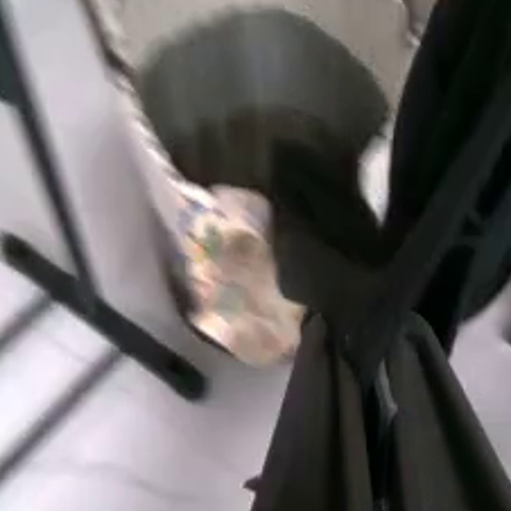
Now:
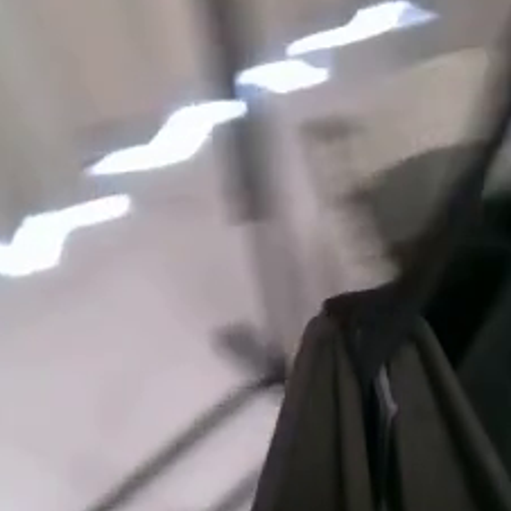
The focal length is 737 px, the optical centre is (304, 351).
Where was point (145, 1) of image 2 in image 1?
out of view
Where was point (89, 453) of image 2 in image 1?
out of view
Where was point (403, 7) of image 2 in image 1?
out of view
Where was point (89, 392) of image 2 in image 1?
out of view
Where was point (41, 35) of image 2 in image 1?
out of view
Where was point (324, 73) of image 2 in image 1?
out of view
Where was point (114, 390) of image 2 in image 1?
out of view
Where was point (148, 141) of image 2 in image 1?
out of view
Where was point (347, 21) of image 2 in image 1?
out of view
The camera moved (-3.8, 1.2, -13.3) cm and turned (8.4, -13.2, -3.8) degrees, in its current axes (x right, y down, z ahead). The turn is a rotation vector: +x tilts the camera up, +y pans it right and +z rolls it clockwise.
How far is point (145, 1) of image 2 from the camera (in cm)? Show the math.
In image 1: out of view, so can't triangulate
Estimated depth: about 138.2 cm
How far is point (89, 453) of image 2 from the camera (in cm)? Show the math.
In image 1: out of view, so can't triangulate
Estimated depth: about 122.8 cm
